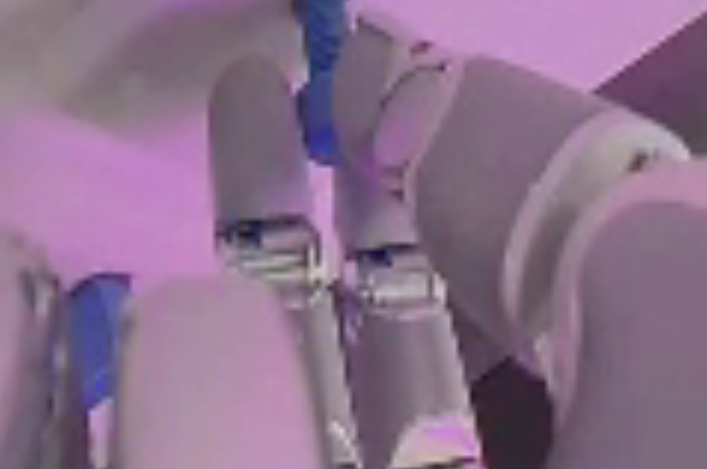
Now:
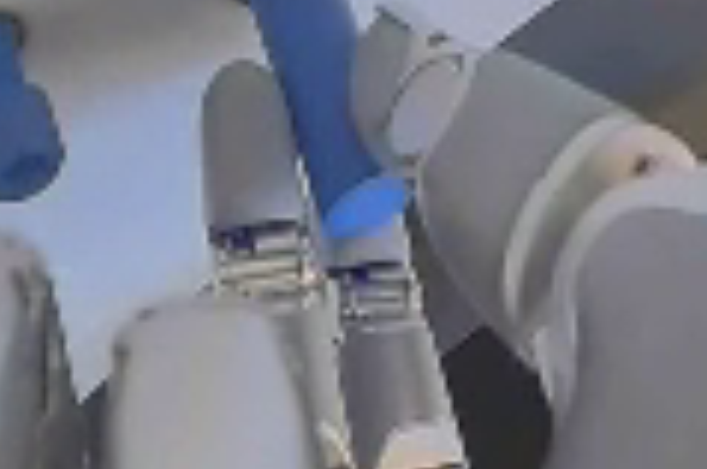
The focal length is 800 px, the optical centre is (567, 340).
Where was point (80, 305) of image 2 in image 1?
hidden
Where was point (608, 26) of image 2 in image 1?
out of view
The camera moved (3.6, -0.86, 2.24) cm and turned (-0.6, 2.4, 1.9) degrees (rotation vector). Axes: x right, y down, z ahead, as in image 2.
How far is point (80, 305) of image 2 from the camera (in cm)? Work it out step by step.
In image 1: hidden, so can't triangulate
Depth by eye ≈ 18.0 cm
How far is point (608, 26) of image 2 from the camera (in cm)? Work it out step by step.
In image 1: out of view, so can't triangulate
Depth by eye ≈ 27.5 cm
